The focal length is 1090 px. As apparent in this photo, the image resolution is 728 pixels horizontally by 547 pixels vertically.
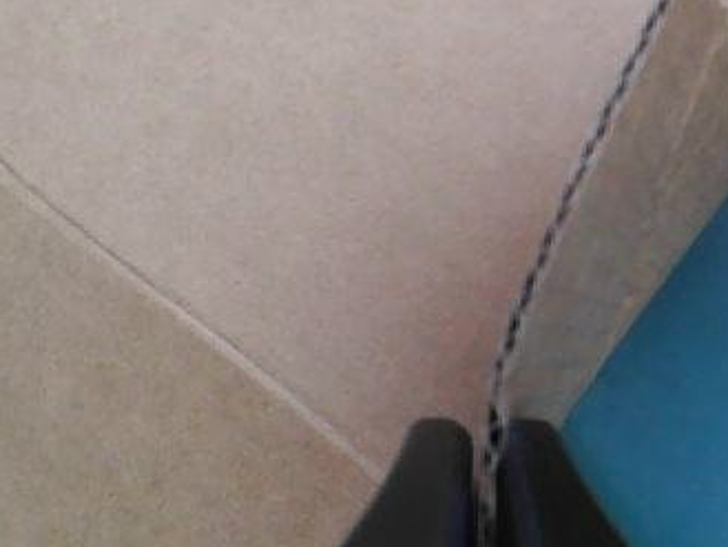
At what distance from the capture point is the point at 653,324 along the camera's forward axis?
220 millimetres

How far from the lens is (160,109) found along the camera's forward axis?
0.240 m

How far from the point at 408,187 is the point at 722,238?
0.065m

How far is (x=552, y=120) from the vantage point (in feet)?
0.714

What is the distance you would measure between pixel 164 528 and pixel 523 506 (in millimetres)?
170

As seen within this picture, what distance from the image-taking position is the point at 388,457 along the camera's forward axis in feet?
0.783

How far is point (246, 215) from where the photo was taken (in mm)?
238

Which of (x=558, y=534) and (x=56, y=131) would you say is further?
(x=56, y=131)

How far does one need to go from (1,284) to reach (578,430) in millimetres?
132

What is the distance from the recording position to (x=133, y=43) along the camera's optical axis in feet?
0.784

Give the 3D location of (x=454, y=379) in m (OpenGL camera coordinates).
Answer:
(0.019, -0.022, -0.232)

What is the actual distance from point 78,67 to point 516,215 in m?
0.101

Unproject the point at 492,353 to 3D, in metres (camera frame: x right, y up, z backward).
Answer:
(0.027, -0.017, -0.229)

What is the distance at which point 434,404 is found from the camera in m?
0.234

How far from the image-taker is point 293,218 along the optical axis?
0.773 feet

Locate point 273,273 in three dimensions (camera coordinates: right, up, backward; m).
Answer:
(-0.019, 0.000, -0.239)

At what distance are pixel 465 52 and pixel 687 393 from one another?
83mm

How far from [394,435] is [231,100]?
0.080m

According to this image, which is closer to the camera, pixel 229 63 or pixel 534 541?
pixel 534 541

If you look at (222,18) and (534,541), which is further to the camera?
(222,18)

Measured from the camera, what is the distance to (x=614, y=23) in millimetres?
211
